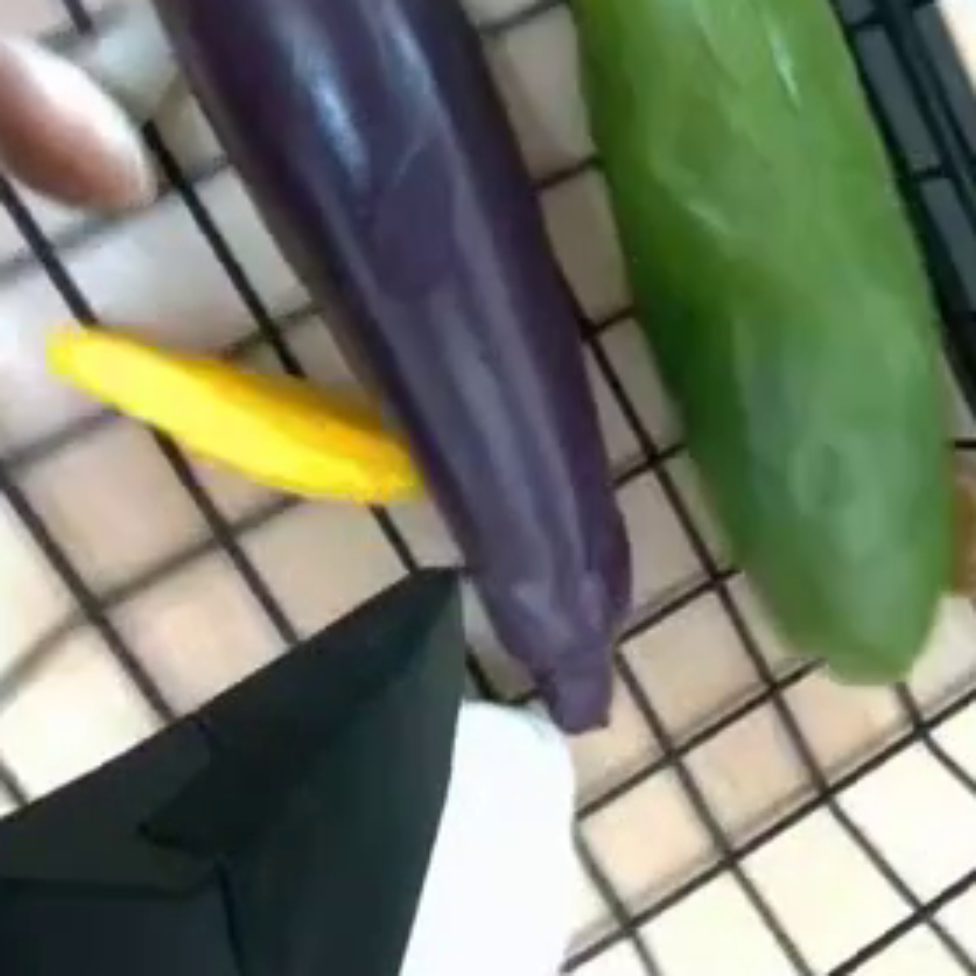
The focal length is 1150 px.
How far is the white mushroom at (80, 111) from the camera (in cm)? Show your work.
Actual span ≈ 2.3 cm
Opposite edges: (67, 53), (102, 206)
Apparent span = √((102 - 67)² + (206 - 53)²) = 157 px
Distance from the camera = focal length × actual span / apparent span = 1150 × 2.3 / 157 = 16.8 cm
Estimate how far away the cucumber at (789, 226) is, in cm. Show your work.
Actual span ≈ 4.6 cm
Opposite edges: (632, 279), (894, 192)
Apparent span = √((894 - 632)² + (279 - 192)²) = 276 px
Distance from the camera = focal length × actual span / apparent span = 1150 × 4.6 / 276 = 19.2 cm
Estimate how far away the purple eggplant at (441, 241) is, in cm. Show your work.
Actual span ≈ 3.7 cm
Opposite edges: (318, 303), (534, 195)
Apparent span = √((534 - 318)² + (303 - 195)²) = 241 px
Distance from the camera = focal length × actual span / apparent span = 1150 × 3.7 / 241 = 17.7 cm
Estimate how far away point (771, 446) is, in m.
0.193
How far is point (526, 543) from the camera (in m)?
0.190
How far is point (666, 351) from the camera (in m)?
0.200
